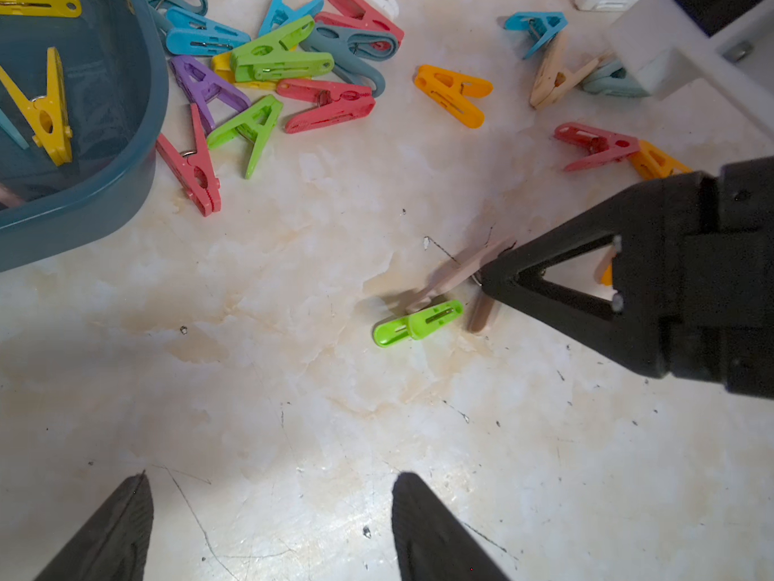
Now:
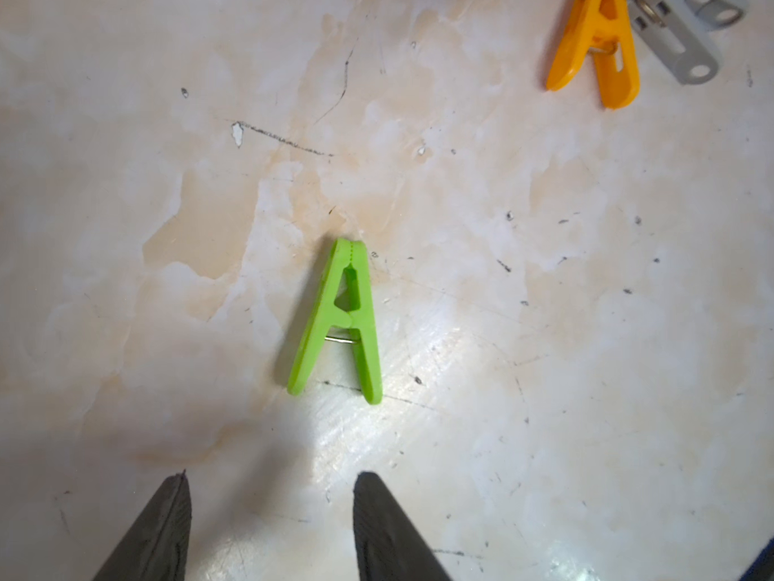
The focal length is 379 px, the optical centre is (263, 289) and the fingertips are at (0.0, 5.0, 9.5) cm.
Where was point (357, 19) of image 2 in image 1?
[501, 207]
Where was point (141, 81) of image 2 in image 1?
[383, 197]
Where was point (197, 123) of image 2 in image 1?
[406, 229]
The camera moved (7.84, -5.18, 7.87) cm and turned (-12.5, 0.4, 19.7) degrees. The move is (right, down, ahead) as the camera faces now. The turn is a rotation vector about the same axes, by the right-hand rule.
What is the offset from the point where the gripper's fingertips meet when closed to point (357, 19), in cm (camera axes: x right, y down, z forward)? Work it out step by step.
Same point in image 1: (501, 207)
Lens distortion: small
With the camera's turn undone = (501, 207) rotated by (12.5, -0.4, -19.7) degrees = (461, 31)
Disparity in x = 461 - 357 = 104 px
Pixels from centre = 461 - 263 = 198 px
Depth = (focal length * move right - pixels from centre * move ahead) / disparity = (379 * 7.84 - 198 * 7.87) / 104 = (2971.36 - 1558.26) / 104 = 1413.1 / 104 = 13.6 cm
Right of the camera ≈ 3.3 cm
Down from the camera ≈ -9.1 cm
Offset = (right, down, depth) - fingertips = (3.3, -9.1, 13.6) - (0.0, 5.0, 9.5) = (3.3, -14.1, 4.1) cm
Between the fingers? no
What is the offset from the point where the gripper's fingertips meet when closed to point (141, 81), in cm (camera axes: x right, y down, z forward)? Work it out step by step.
Same point in image 1: (383, 197)
Lens distortion: small
With the camera's turn undone = (383, 197) rotated by (12.5, -0.4, -19.7) degrees = (335, 65)
Disparity in x = 335 - 141 = 194 px
Pixels from centre = 335 - 263 = 72 px
Depth = (focal length * move right - pixels from centre * move ahead) / disparity = (379 * 7.84 - 72 * 7.87) / 194 = (2971.36 - 566.64) / 194 = 2404.72 / 194 = 12.4 cm
Right of the camera ≈ -4.0 cm
Down from the camera ≈ -6.4 cm
Offset = (right, down, depth) - fingertips = (-4.0, -6.4, 12.4) - (0.0, 5.0, 9.5) = (-4.0, -11.4, 2.9) cm
Between the fingers? no
